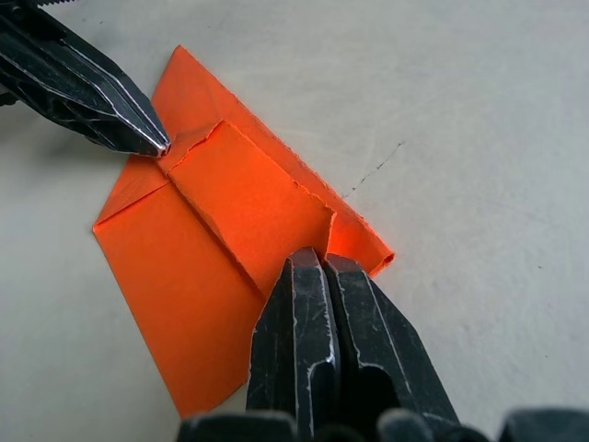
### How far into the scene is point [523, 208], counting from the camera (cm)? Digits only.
10.7

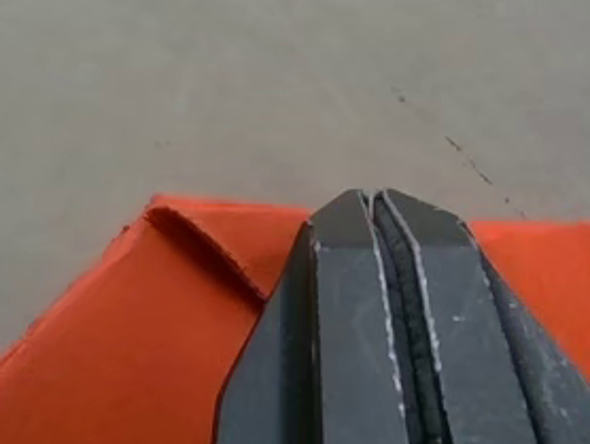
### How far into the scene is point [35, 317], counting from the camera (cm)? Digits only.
8.8

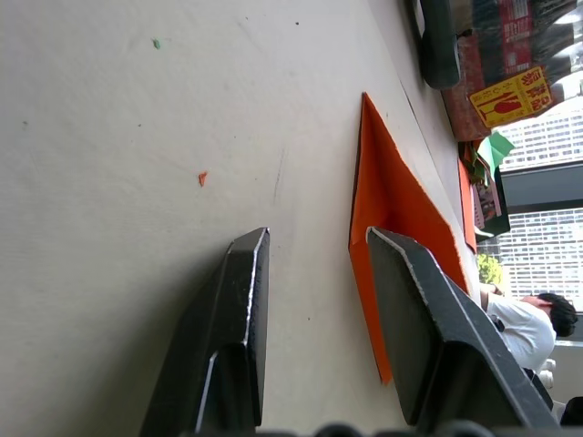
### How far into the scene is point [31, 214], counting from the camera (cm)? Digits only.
6.1

